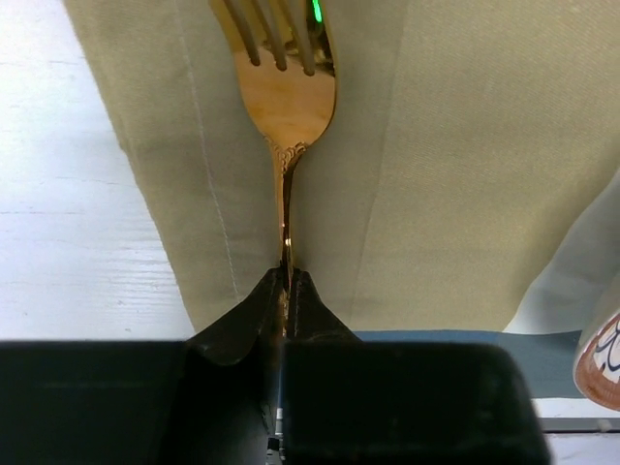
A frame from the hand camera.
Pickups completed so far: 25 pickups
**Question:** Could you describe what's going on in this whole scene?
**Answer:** A dark gripper at the bottom of the view is holding a shiny gold fork by its handle, with the tines pointing away. Beneath it is a tan cloth with visible creases, and a whitish wood-look surface shows on the left. Part of a rounded object with a brownish end and dark markings peeks in at the right edge.

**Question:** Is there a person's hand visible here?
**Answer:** No, there is no person's hand in view.

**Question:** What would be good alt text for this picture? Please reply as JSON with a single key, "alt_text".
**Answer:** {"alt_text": "A black gripper holding a gold-coloured fork above a creased tan cloth"}

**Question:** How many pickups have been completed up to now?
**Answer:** 25 pickups have been completed so far.

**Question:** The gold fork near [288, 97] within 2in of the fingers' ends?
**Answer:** No.

